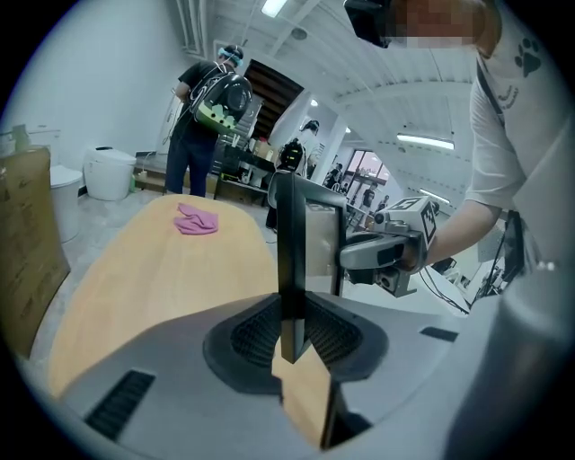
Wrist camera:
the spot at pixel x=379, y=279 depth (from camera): 0.19 metres.
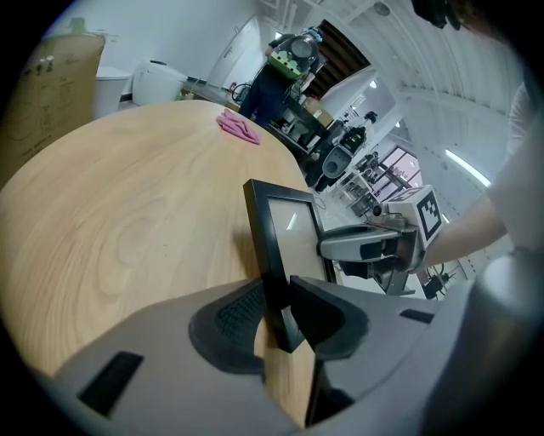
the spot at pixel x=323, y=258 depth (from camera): 0.16 metres.
